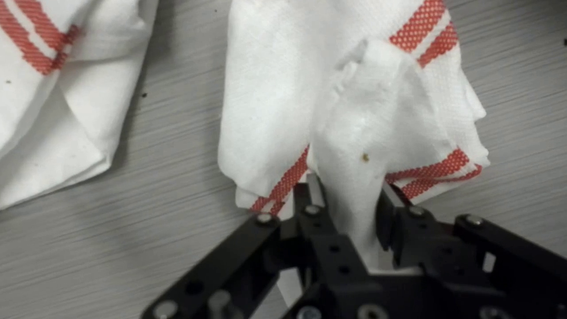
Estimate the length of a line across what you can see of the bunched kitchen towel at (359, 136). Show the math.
Real span ≈ 12.4 cm
Edges: (219, 136), (478, 136)
Apparent span = 478 - 219 = 259 px
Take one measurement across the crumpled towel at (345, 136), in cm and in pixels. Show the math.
Real span ≈ 12.4 cm
Edges: (219, 136), (478, 136)
Apparent span = 478 - 219 = 259 px
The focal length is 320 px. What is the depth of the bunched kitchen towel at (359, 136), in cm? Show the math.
Distance = focal length * real span / apparent span = 320 * 12.4 / 259 = 15.3 cm
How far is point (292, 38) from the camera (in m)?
0.148
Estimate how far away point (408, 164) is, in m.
0.155
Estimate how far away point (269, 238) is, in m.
0.111
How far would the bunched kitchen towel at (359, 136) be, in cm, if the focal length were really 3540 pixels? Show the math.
Distance = focal length * real span / apparent span = 3540 * 12.4 / 259 = 169.5 cm
